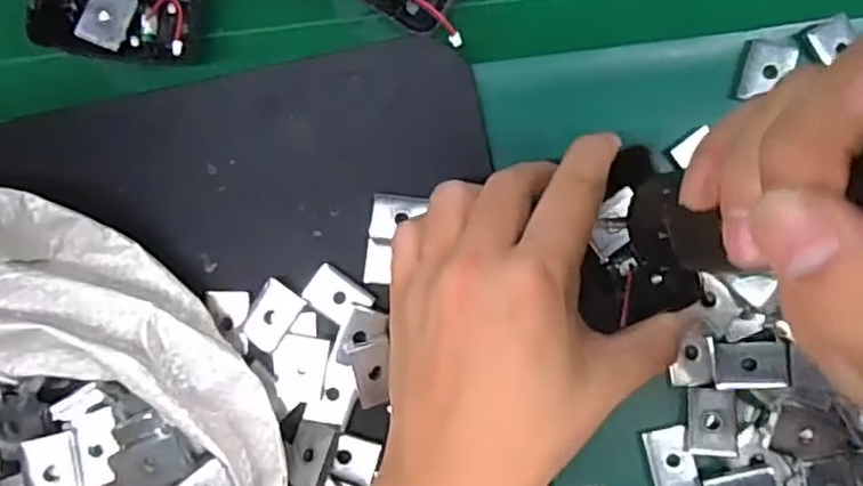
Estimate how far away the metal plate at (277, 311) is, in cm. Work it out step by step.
Opposite edges: (289, 288), (251, 343)
Real size ≈ 2.9 cm
Size in the image = √((289 - 251)² + (343 - 288)²) = 67 px
Focal length ≈ 730 px
Depth = focal length × real size / size in the image = 730 × 2.9 / 67 = 31.6 cm
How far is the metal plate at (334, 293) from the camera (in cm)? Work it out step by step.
Opposite edges: (318, 268), (371, 306)
Real size ≈ 2.9 cm
Size in the image = √((371 - 318)² + (306 - 268)²) = 65 px
Depth = focal length × real size / size in the image = 730 × 2.9 / 65 = 32.6 cm
